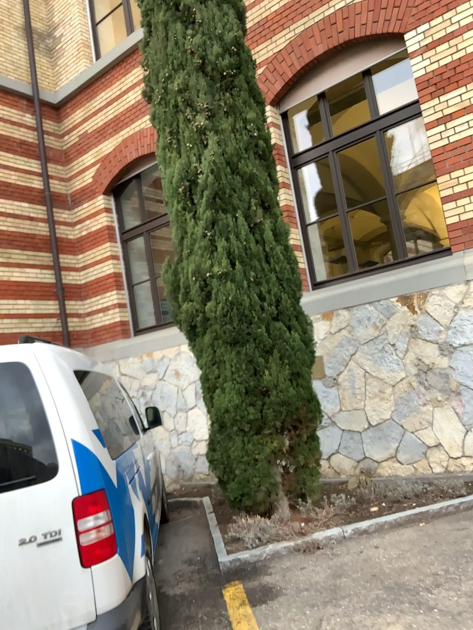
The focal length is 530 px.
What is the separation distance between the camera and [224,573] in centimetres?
385

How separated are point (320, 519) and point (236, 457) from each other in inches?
33.8

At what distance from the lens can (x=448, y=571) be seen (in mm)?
3266

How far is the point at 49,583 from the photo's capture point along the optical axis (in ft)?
7.24

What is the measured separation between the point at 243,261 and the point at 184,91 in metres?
1.71

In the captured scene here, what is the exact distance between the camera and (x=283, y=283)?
4660 mm

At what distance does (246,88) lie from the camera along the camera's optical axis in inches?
192

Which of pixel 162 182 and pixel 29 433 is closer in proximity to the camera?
pixel 29 433

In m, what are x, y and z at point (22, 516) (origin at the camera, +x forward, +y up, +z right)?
(2.22, -0.88, -0.90)

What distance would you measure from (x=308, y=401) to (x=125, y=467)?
202cm

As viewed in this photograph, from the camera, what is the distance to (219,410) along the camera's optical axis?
4621 mm

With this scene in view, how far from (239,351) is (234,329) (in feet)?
0.63

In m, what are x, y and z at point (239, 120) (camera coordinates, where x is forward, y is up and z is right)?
(4.81, 1.71, 0.03)

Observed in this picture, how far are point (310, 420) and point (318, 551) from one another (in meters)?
1.12

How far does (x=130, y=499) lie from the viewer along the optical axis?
289 centimetres

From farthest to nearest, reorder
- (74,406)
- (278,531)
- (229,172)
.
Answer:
(229,172), (278,531), (74,406)

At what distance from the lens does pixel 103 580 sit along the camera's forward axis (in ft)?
7.59

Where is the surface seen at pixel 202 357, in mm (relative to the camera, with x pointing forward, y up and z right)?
(4691, -433, -296)

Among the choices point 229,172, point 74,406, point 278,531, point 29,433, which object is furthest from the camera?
point 229,172

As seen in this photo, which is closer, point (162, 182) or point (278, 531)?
point (278, 531)

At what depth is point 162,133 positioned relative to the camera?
16.4 ft

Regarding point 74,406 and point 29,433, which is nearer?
point 29,433

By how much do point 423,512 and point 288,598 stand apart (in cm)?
157
